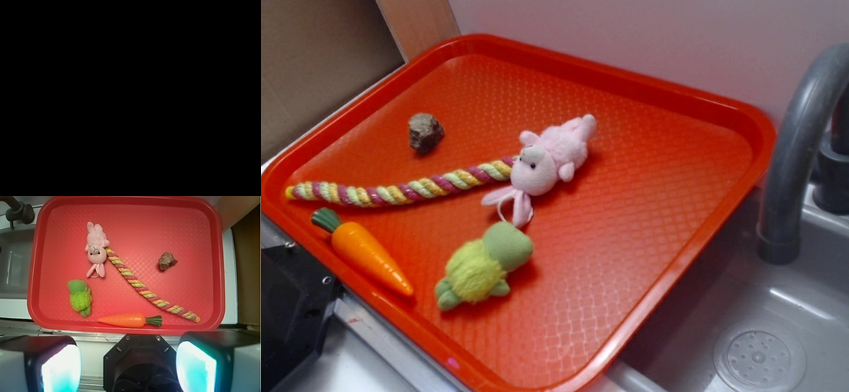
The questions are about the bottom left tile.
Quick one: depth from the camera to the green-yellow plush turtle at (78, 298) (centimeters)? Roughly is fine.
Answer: The camera is 27 cm from the green-yellow plush turtle at (78, 298).
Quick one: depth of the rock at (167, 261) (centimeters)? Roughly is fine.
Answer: The camera is 27 cm from the rock at (167, 261).
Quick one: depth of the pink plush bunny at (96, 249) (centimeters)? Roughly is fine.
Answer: The camera is 27 cm from the pink plush bunny at (96, 249).
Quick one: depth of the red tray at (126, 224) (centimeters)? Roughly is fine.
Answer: The camera is 30 cm from the red tray at (126, 224).
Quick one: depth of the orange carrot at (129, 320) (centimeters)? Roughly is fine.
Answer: The camera is 26 cm from the orange carrot at (129, 320).
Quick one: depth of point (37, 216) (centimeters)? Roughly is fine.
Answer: The camera is 31 cm from point (37, 216).
